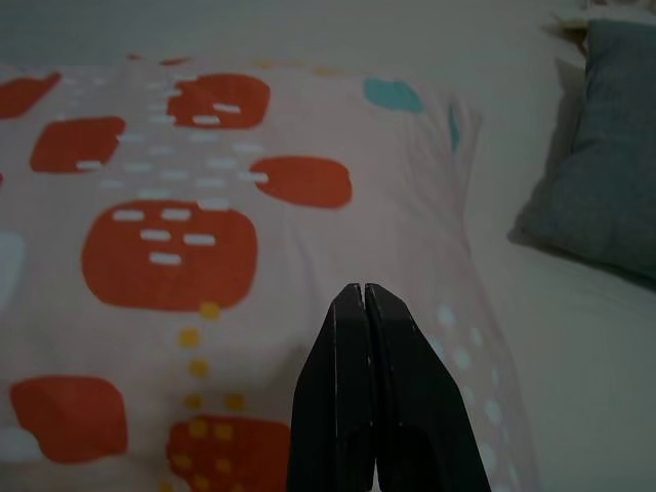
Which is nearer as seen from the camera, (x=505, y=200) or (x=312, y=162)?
(x=312, y=162)

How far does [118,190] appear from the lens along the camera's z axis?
0.823ft

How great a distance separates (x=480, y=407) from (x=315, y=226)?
0.135 meters

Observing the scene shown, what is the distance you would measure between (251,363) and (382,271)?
86 millimetres

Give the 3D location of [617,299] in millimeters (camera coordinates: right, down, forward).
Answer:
(286, 52, 406)

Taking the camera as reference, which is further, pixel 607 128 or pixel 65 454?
pixel 607 128

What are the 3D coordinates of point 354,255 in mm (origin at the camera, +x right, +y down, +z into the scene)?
(16, 6, 234)

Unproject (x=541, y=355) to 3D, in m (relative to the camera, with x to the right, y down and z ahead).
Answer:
(0.191, 0.096, 0.367)

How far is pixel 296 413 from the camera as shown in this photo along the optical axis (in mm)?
71

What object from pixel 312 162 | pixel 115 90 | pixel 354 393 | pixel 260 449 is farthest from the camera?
pixel 115 90

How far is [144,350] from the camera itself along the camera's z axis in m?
0.211

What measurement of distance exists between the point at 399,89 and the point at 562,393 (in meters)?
0.288

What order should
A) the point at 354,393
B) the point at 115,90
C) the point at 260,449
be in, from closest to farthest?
the point at 354,393 → the point at 260,449 → the point at 115,90

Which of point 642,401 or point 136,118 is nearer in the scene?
point 136,118

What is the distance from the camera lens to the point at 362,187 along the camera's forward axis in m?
0.257

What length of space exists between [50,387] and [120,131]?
0.164 metres

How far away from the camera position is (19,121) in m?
0.297

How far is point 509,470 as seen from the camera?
224 millimetres

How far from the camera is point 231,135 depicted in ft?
0.896

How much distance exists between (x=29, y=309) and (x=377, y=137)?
0.760ft

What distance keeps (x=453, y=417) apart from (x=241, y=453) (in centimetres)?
17.2

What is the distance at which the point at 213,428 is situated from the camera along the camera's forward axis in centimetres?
21.0

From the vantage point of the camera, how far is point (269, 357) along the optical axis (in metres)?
0.212
